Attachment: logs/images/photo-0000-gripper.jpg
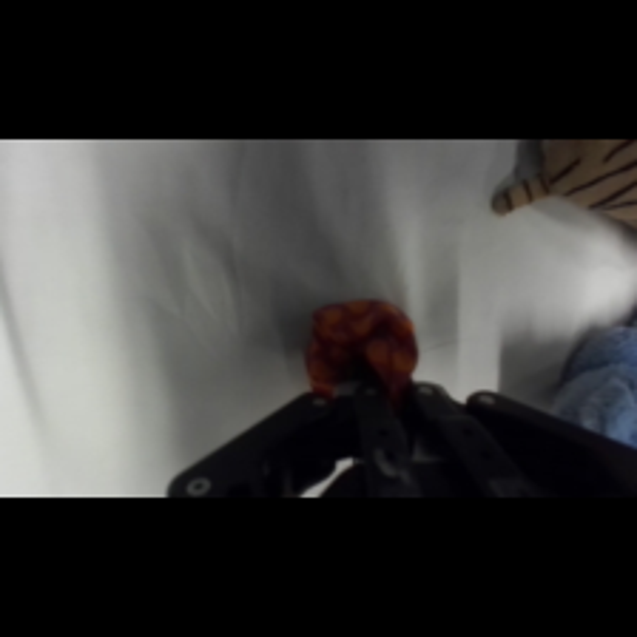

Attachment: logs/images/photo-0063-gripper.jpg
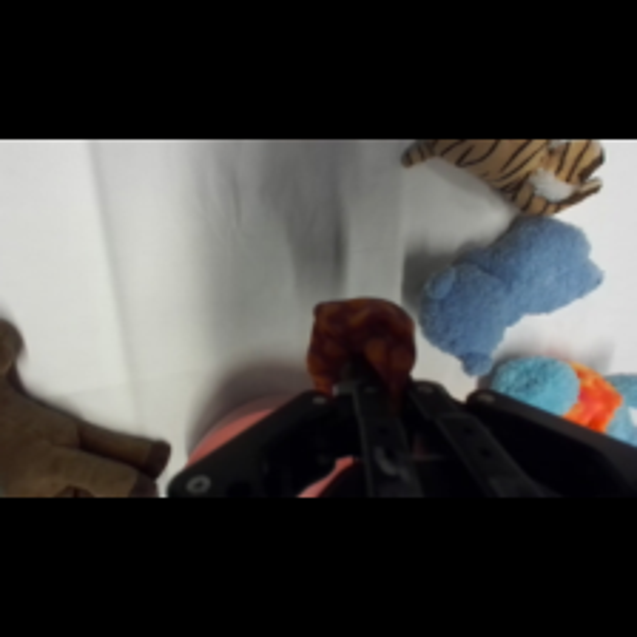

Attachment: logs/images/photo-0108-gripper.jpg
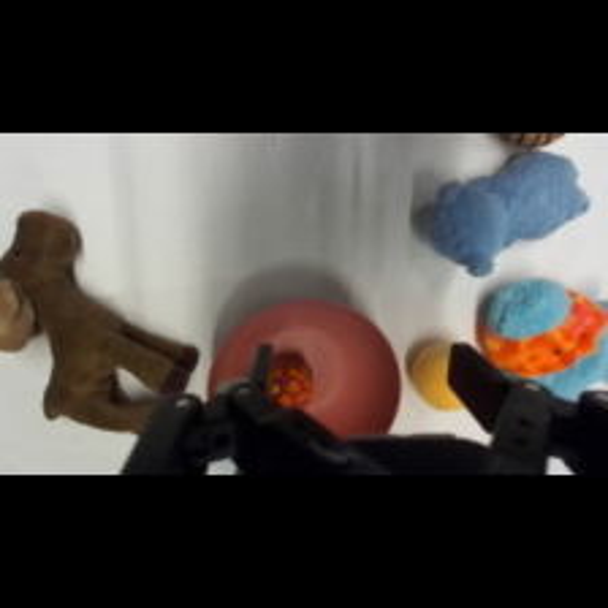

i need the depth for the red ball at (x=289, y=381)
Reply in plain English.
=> The distance from the camera to the red ball at (x=289, y=381) is 322 mm.
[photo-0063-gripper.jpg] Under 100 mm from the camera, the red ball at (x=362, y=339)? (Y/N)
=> N
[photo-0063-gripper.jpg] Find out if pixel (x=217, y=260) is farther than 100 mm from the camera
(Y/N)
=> Y
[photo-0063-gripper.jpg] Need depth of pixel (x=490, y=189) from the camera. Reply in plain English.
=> From where the picture was taken, pixel (x=490, y=189) is about 292 mm away.
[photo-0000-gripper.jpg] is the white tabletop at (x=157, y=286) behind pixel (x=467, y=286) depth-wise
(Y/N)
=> N
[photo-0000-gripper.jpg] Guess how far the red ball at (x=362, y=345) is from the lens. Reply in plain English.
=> The camera's distance to the red ball at (x=362, y=345) comes out to 140 mm.
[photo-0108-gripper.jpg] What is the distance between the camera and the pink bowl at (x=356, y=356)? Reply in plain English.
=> The camera's distance to the pink bowl at (x=356, y=356) comes out to 338 mm.
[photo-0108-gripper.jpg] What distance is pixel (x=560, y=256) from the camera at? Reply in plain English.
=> Seen from the camera, pixel (x=560, y=256) lies at a depth of 358 mm.
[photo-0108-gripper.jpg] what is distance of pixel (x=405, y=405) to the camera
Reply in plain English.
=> The distance from the camera to pixel (x=405, y=405) is 377 mm.
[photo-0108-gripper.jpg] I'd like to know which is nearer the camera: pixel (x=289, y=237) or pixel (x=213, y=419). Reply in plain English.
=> Looking at pixel (x=289, y=237) and pixel (x=213, y=419), what sits nearer the lens is pixel (x=213, y=419).
